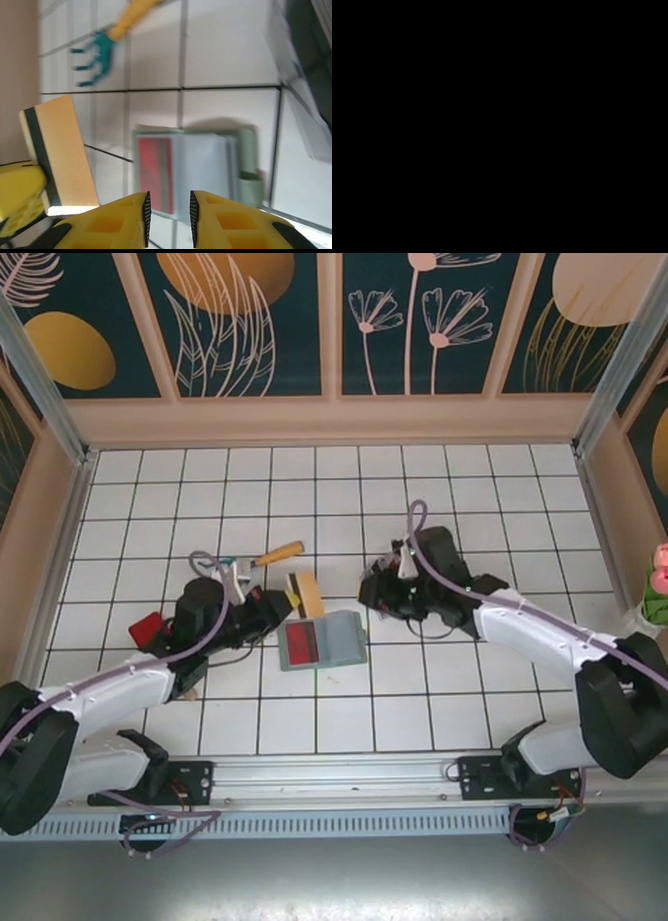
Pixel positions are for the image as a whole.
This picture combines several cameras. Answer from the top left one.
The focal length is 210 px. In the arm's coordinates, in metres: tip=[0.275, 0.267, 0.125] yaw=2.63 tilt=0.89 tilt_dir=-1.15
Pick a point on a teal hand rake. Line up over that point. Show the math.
Teal hand rake: pixel (96, 57)
Spot straight below the gripper: (262, 168)
Gap right in the image ≈ -0.256 m
Gap up in the image ≈ 0.156 m
Image right, in the arm's axes = (cos(yaw), sin(yaw)) = (cos(2.63), sin(2.63)) = (-0.872, 0.490)
Image up, in the arm's axes = (-sin(yaw), cos(yaw)) = (-0.490, -0.872)
Move = gap right × image right + gap up × image up = -0.256 × (-0.872, 0.490) + 0.156 × (-0.490, -0.872) = (0.147, -0.261) m
Target = tip + move = (0.275, 0.267) + (0.147, -0.261) = (0.422, 0.006) m
Length of the move = √(0.147² + (-0.261)²) = 0.300 m
Lined up before the move (within 0.02 m)? 0.300 ≥ 0.02, so no
